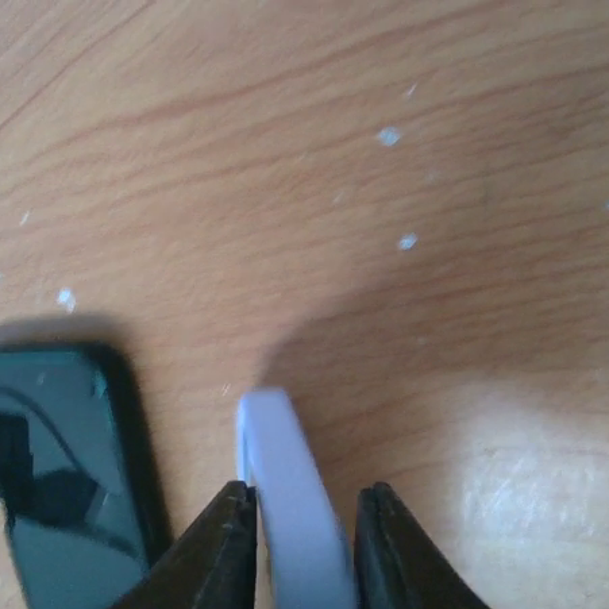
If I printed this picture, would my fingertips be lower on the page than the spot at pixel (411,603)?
No
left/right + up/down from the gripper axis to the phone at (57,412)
Left: 8.0 centimetres, then down: 2.9 centimetres
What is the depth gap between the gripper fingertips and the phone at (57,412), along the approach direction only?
Around 6.3 centimetres
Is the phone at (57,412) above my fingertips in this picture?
Yes
